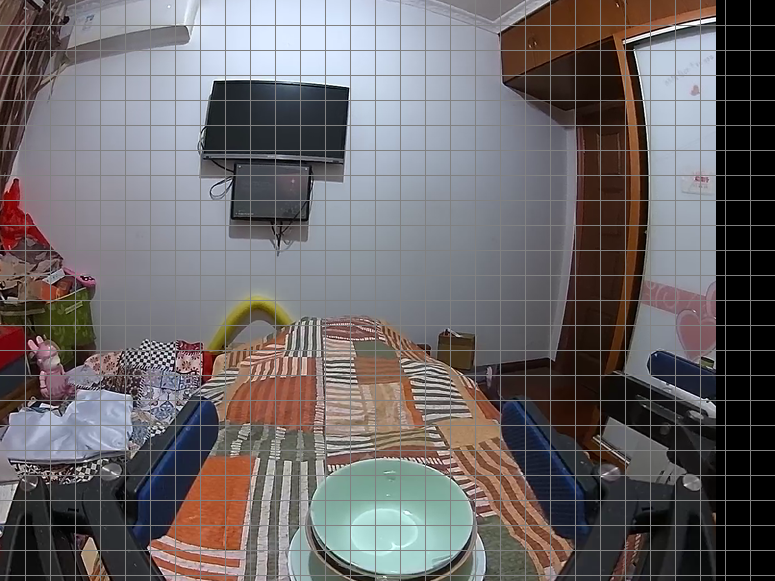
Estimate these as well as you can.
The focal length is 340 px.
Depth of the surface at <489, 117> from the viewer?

1.90m

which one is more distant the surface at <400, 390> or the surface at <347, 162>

the surface at <347, 162>

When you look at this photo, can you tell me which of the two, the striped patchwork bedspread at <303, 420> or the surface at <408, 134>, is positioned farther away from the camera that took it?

the surface at <408, 134>

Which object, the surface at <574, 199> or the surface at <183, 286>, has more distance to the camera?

the surface at <574, 199>

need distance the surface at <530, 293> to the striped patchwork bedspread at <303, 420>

2.11m

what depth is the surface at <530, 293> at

2.22m

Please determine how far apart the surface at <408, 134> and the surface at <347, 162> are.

0.40m

